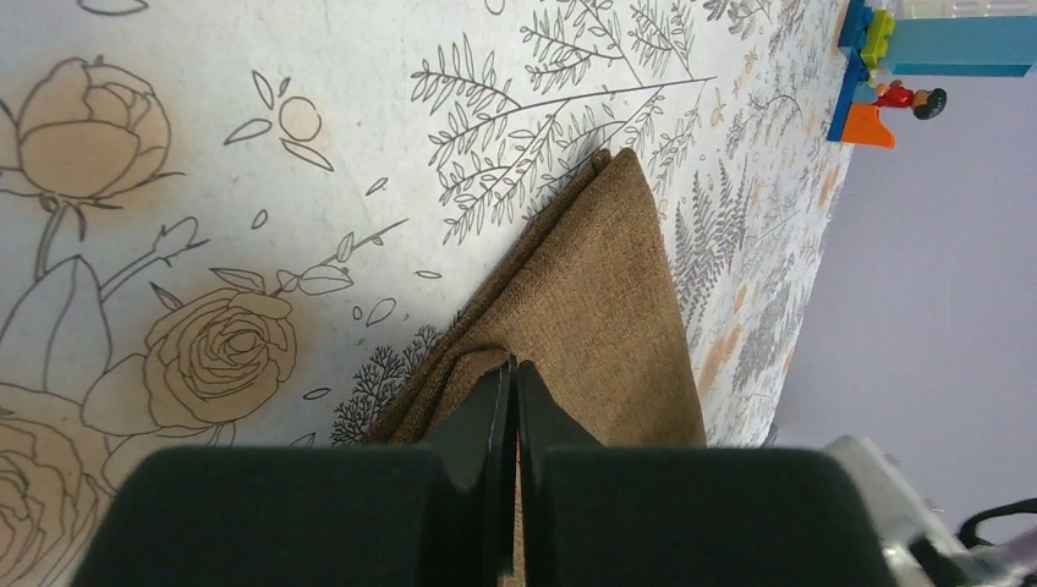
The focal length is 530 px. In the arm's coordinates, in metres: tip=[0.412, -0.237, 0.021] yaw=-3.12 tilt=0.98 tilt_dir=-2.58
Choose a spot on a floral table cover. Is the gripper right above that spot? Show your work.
Floral table cover: at (286, 162)
Spot straight below the gripper: (487, 354)
Offset right in the picture ~ -0.052 m
Offset up in the picture ~ 0.063 m
Picture right, in the arm's axes = (cos(yaw), sin(yaw)) = (cos(-3.12), sin(-3.12)) = (-1.000, -0.022)
Picture up, in the arm's axes = (-sin(yaw), cos(yaw)) = (0.022, -1.000)
Move = offset right * picture right + offset up * picture up = -0.052 * (-1.000, -0.022) + 0.063 * (0.022, -1.000) = (0.053, -0.062) m
Target = tip + move = (0.412, -0.237) + (0.053, -0.062) = (0.465, -0.299) m
Length of the move = sqrt(0.053**2 + (-0.062)**2) = 0.082 m
Lined up (within 0.02 m)? 0.082 >= 0.02, so no
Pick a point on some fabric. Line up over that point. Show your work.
Fabric: at (574, 308)
Spot straight below the gripper: (487, 354)
Offset right in the picture ~ 0.031 m
Offset up in the picture ~ 0.006 m
Picture right, in the arm's axes = (cos(yaw), sin(yaw)) = (cos(-3.12), sin(-3.12)) = (-1.000, -0.022)
Picture up, in the arm's axes = (-sin(yaw), cos(yaw)) = (0.022, -1.000)
Move = offset right * picture right + offset up * picture up = 0.031 * (-1.000, -0.022) + 0.006 * (0.022, -1.000) = (-0.031, -0.007) m
Target = tip + move = (0.412, -0.237) + (-0.031, -0.007) = (0.381, -0.244) m
Length of the move = sqrt((-0.031)**2 + (-0.007)**2) = 0.032 m
Lined up before the move (within 0.02 m)? 0.032 >= 0.02, so no
